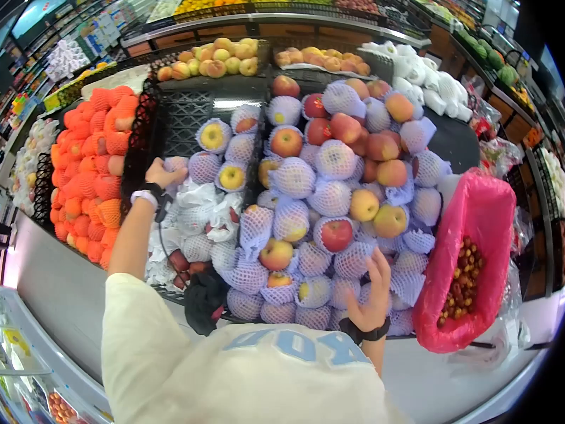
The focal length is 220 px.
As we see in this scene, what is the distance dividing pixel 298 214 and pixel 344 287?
0.645 feet

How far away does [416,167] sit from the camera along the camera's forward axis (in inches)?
16.62

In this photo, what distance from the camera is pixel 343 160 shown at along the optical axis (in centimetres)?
41.2

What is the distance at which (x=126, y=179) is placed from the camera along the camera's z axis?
1.609 ft

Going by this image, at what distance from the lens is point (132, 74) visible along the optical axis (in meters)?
0.80

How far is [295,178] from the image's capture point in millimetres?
421

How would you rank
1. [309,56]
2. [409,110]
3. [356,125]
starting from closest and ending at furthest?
[356,125]
[409,110]
[309,56]

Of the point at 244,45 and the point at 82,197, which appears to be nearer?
the point at 82,197

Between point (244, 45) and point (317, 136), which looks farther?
point (244, 45)

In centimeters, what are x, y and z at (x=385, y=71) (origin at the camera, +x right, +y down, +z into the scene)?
(37.2, -46.0, 55.9)

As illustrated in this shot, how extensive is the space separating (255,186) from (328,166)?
178 millimetres

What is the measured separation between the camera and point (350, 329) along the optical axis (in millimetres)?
355

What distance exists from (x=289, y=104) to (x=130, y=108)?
1.443 ft

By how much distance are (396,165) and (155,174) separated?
54.4 cm

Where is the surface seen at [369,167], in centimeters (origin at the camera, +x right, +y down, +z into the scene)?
(21.3, -10.5, 48.8)

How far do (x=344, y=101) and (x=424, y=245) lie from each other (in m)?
0.35

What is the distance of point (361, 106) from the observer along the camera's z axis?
16.61 inches

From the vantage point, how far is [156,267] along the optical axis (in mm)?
526

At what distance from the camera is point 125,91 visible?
1.499ft

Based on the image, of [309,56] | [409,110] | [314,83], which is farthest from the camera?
[309,56]

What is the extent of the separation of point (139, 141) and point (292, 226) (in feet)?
1.71

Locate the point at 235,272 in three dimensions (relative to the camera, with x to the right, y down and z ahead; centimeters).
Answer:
(-9.0, 12.2, 41.4)
